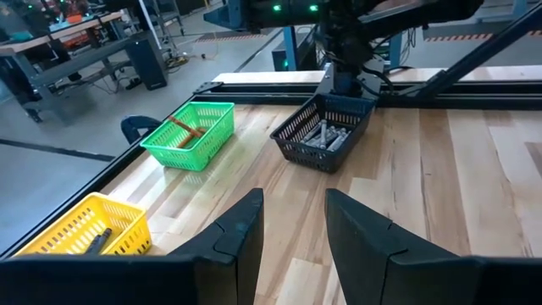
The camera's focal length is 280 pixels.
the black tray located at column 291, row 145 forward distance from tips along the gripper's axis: 0.29 m.
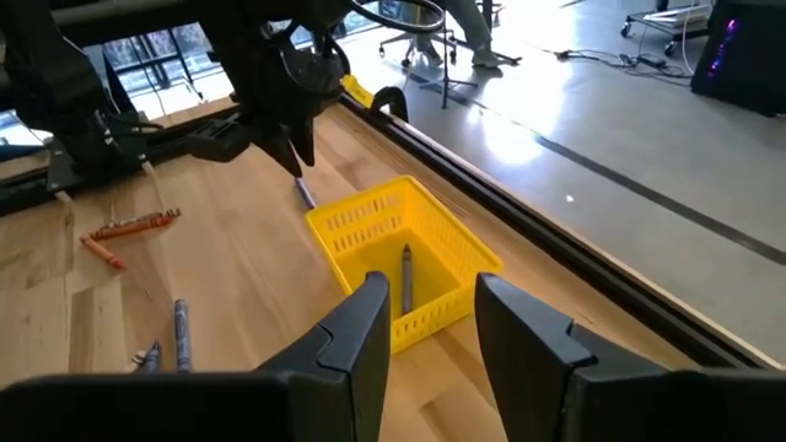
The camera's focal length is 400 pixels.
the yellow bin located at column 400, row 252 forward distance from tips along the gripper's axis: 0.26 m.
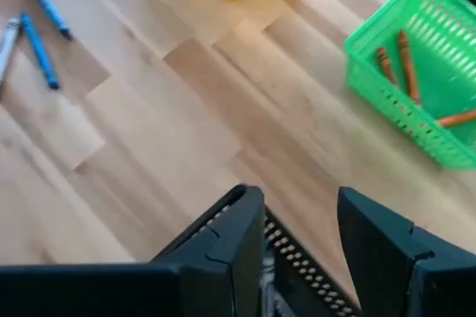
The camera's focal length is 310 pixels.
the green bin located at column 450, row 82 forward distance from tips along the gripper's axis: 0.21 m.
